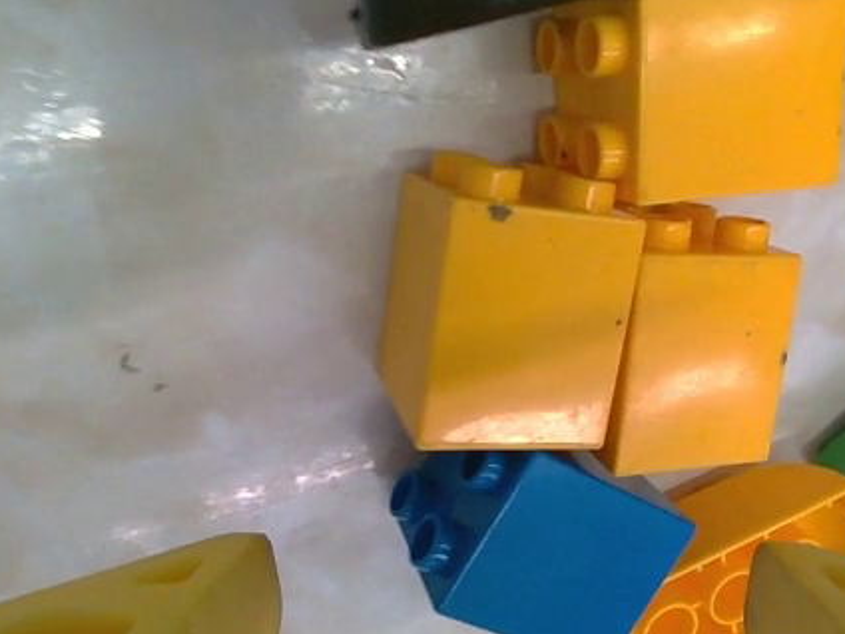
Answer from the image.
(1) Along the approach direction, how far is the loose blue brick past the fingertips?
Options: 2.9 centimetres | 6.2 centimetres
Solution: 2.9 centimetres
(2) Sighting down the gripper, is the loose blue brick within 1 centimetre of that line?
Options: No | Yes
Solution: No
